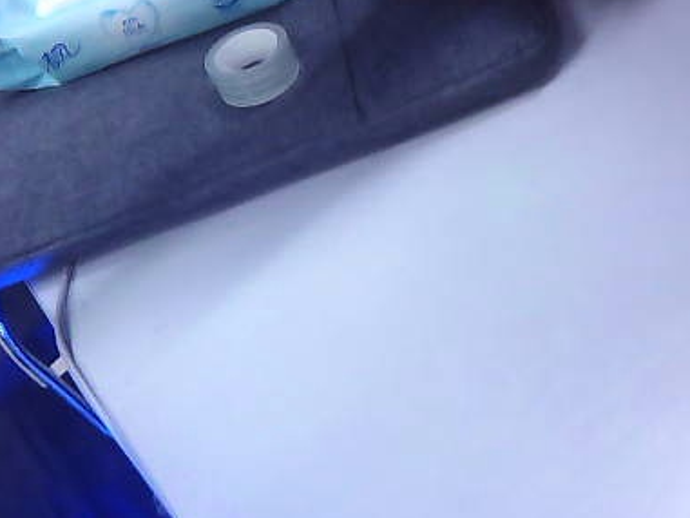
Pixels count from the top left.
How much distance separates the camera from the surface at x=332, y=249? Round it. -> around 39 cm
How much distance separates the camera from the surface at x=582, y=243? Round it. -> around 33 cm
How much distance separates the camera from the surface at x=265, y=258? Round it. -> around 40 cm
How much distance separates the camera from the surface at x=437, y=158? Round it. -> around 39 cm
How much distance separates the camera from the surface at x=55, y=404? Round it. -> around 103 cm
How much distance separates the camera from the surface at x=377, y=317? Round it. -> around 35 cm
